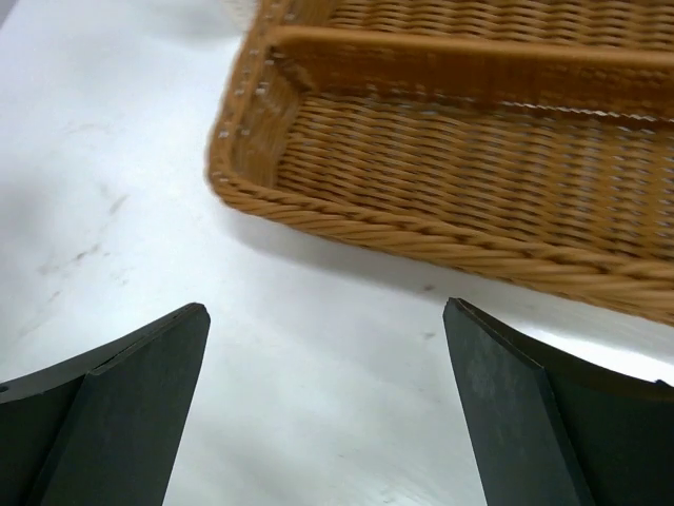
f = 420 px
What's the distance from my viewpoint to point x=438, y=139 in inches? Format: JSON

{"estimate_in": 9.7}

By how much does the camera's distance to point x=399, y=84 exceed its distance to point x=569, y=424 in inches? Format: JSON

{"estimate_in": 6.8}

Does point x=377, y=153 lie beyond 25 in of the camera? Format: JSON

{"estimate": false}

Tell me the distance from the camera to point x=330, y=270. In inches, please. Format: JSON

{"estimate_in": 10.1}

At what distance from the camera does point x=512, y=213 appear in inches? Format: JSON

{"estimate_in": 8.8}

Using depth, how far is point x=399, y=84 from point x=377, y=153 in inches? Format: JSON

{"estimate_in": 1.6}

